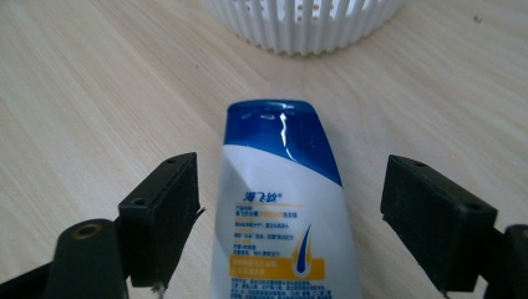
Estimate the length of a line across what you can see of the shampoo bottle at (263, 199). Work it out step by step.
Actual size: about 5.1 cm
Endpoints: (218, 199), (344, 199)
Size in pixels = 344 - 218 = 126 px
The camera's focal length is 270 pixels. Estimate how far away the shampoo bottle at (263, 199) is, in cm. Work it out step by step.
Depth = focal length * actual size / size in pixels = 270 * 5.1 / 126 = 10.9 cm
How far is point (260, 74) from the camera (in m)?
0.158
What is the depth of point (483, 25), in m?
0.153
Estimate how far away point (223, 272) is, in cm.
9.9
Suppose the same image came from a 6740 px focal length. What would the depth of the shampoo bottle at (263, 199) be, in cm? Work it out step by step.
Depth = focal length * actual size / size in pixels = 6740 * 5.1 / 126 = 272.8 cm
